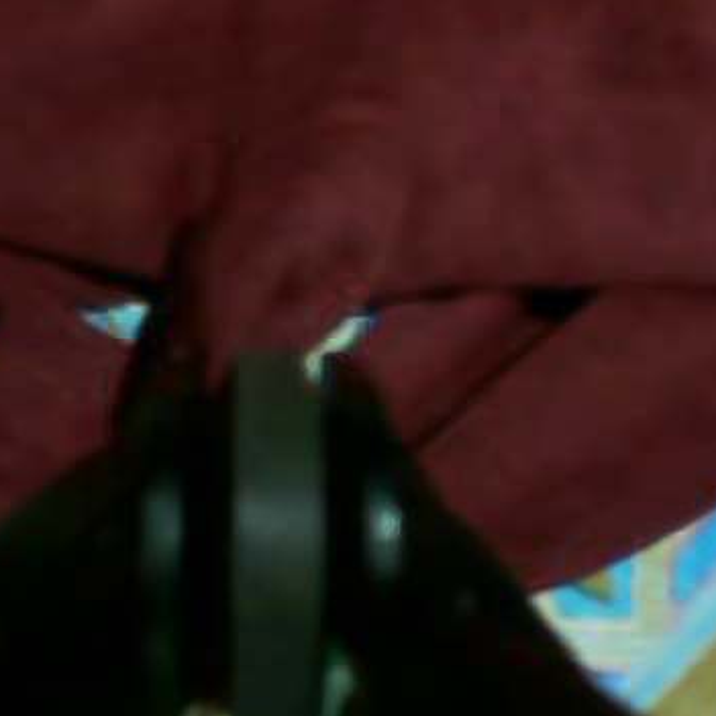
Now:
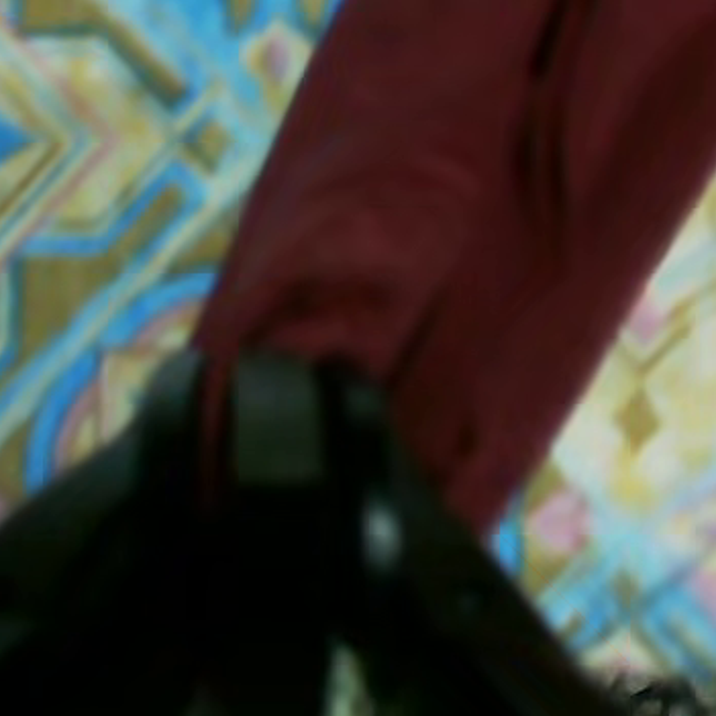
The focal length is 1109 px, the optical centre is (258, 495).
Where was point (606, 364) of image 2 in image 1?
out of view
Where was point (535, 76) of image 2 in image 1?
out of view
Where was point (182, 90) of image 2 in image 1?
out of view
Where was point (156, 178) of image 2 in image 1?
out of view
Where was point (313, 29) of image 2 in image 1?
out of view
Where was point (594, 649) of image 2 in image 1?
out of view
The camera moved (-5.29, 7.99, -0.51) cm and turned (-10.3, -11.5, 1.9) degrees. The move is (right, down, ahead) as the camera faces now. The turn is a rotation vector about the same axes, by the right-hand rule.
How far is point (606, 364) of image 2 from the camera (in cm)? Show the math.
Match in image 1: out of view, so can't triangulate
Depth ≈ 18.6 cm
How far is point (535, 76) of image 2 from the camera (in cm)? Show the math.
Match in image 1: out of view, so can't triangulate
Depth ≈ 16.6 cm
